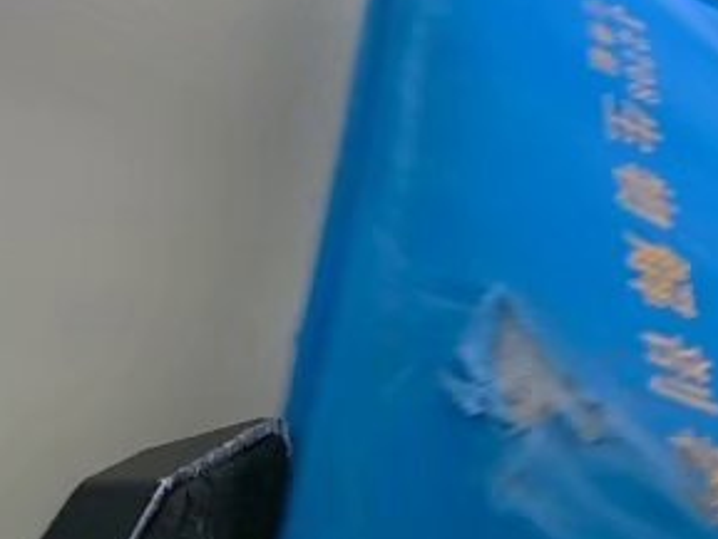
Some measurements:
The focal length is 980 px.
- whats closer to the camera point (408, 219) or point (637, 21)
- Point (408, 219)
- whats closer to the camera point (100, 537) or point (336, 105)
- Point (100, 537)
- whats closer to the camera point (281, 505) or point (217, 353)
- Point (281, 505)
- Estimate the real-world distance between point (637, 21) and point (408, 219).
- 8.5 centimeters
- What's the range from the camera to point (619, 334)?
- 11.4 centimeters
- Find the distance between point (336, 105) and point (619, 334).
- 6.4 centimeters
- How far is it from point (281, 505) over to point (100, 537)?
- 2.8 centimeters
